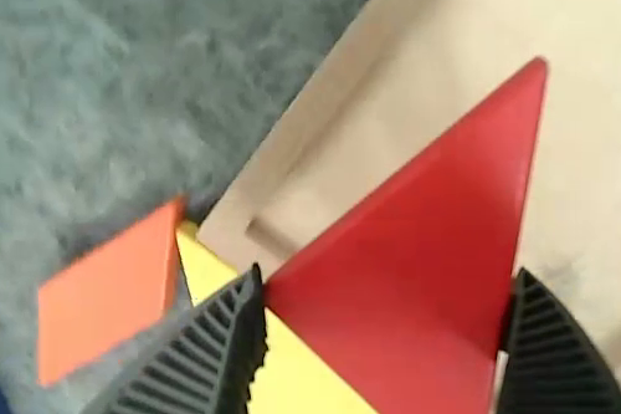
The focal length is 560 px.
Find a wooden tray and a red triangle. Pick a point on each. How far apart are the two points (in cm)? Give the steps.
Wooden tray: at (313, 96), depth ≈ 13.1 cm
Red triangle: at (430, 245), depth ≈ 10.2 cm
Offset in the image plane ≈ 3.9 cm
Depth offset = 13.1 − 10.2 = 2.9 cm
Straight-line distance = √(offset in the image plane² + depth offset²) = √(3.9² + 2.9²) = 4.9 cm
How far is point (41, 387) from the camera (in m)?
0.170
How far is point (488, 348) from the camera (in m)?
0.109
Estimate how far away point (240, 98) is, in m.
0.136
